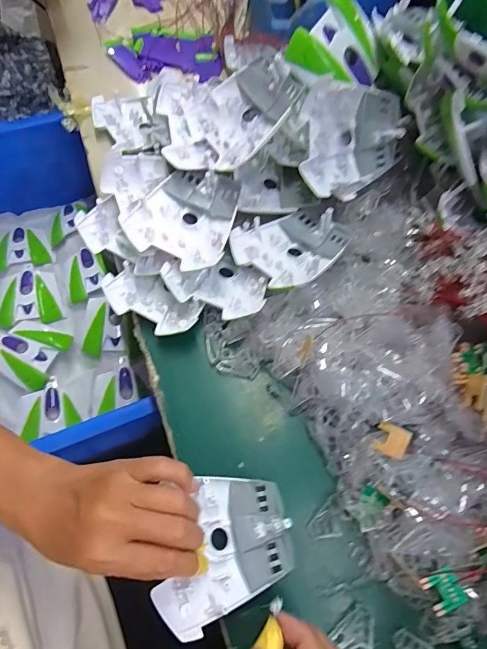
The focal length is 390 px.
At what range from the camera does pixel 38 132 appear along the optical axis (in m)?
0.582

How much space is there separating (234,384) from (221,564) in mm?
149

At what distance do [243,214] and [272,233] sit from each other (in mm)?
36

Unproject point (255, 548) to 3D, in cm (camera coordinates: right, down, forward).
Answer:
(0.9, 17.9, 31.1)

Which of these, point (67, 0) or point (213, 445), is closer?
point (213, 445)

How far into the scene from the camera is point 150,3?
625 mm

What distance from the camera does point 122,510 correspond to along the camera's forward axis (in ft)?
0.813

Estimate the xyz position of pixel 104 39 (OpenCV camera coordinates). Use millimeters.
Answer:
(-200, -411, 560)

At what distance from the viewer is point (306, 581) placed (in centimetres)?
31.0

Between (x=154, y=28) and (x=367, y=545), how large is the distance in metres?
0.714

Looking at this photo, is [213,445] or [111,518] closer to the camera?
[111,518]

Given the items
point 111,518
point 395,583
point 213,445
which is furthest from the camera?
point 213,445

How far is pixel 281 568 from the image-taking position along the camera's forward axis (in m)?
0.306

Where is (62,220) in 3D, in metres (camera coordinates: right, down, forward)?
(-0.308, -0.177, 0.664)

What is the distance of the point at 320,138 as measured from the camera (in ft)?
1.252

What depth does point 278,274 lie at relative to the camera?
0.376 meters

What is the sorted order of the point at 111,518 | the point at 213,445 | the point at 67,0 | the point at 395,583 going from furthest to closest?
the point at 67,0, the point at 213,445, the point at 395,583, the point at 111,518

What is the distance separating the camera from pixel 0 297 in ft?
2.039

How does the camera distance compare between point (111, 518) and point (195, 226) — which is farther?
point (195, 226)

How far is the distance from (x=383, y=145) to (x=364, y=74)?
7.6cm

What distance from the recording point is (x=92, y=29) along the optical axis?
22.74 inches

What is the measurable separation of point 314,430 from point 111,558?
191 mm

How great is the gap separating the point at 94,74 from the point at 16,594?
61.6cm
